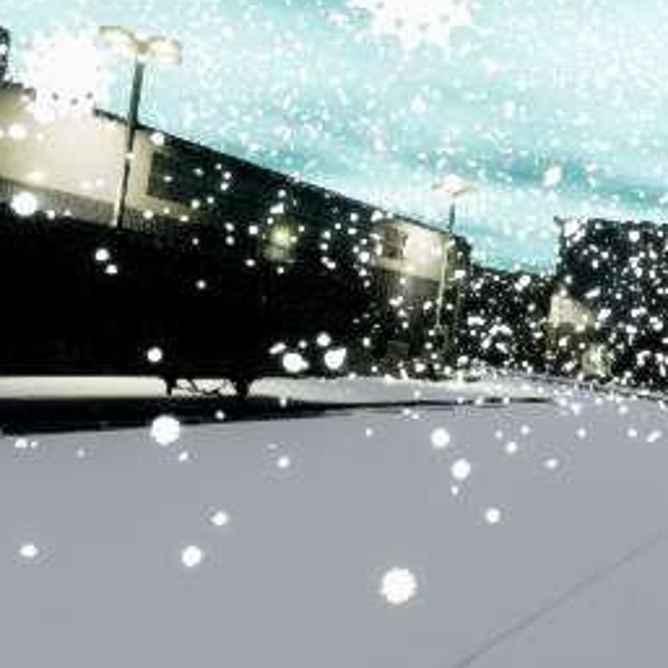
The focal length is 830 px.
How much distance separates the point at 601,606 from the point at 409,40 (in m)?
7.89

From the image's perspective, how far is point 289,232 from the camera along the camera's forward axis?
35285 millimetres

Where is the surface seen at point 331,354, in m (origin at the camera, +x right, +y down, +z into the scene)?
(0.03, 0.11, 4.49)

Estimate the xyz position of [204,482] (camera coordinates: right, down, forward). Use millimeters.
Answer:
(-1812, 2265, 13427)

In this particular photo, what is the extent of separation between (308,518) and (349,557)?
6.02 ft

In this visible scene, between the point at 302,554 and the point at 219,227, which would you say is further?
the point at 219,227

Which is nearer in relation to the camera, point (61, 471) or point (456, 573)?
point (456, 573)

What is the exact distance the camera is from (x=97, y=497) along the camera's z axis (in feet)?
38.9

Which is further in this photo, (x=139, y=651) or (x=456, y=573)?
(x=456, y=573)

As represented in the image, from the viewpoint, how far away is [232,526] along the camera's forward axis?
10.9 metres

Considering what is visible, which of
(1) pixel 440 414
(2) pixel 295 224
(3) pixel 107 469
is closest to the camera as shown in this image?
(3) pixel 107 469

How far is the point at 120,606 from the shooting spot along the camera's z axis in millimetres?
7874

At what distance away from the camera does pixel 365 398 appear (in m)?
26.9

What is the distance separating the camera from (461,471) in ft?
25.9

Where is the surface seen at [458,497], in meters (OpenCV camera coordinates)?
(2.18, 2.77, 13.90)

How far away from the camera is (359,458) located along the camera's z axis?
667 inches

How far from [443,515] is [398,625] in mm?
4787

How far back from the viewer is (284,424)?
2084 centimetres

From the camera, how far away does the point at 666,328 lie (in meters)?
73.9

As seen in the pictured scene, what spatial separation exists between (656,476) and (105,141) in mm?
19638

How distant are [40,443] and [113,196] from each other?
14.5 metres

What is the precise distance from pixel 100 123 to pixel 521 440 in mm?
16262

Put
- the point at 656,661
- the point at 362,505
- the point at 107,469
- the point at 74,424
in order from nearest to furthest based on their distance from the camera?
the point at 656,661
the point at 362,505
the point at 107,469
the point at 74,424
